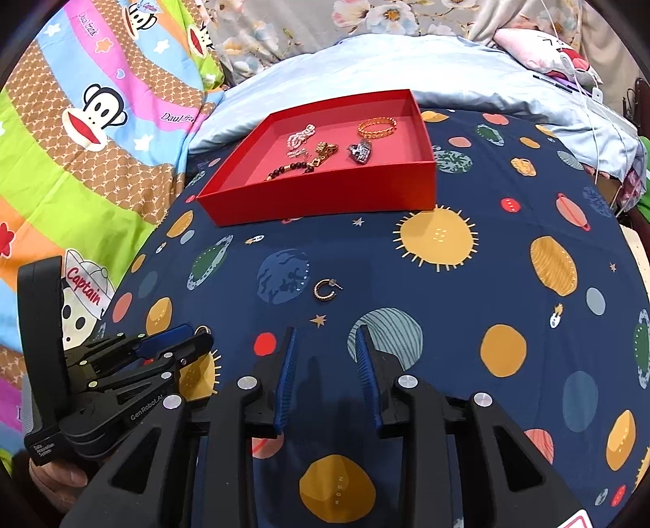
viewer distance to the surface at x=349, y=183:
197 mm
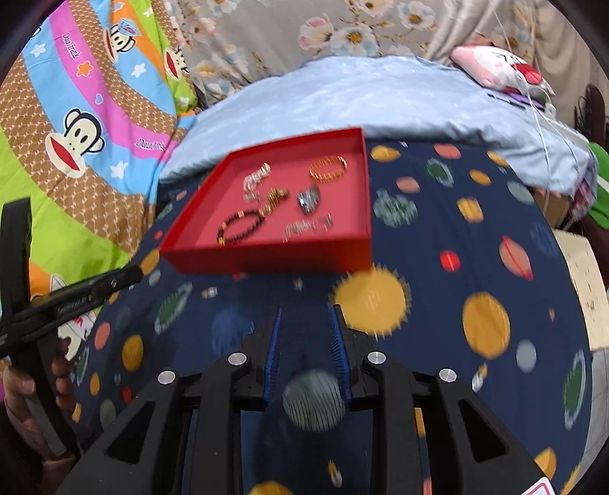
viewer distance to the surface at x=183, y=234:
286 mm
